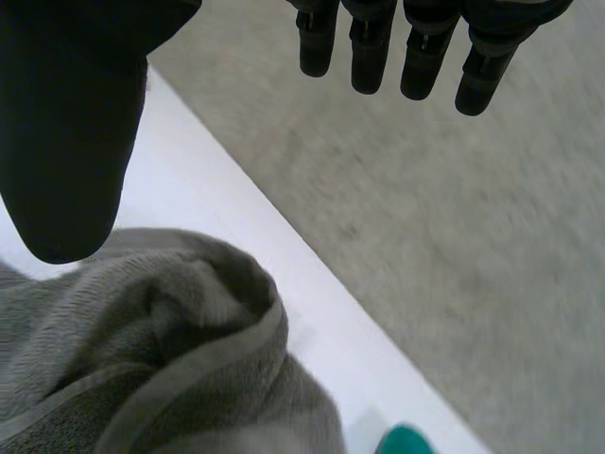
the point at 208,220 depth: 0.50m
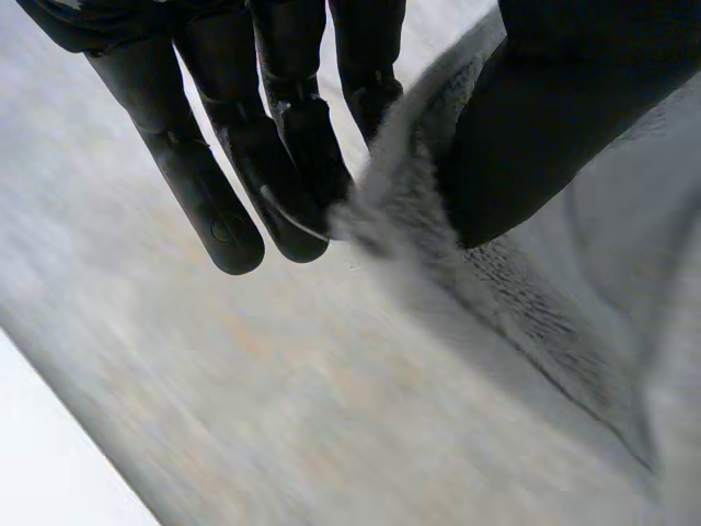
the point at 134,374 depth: 0.58m
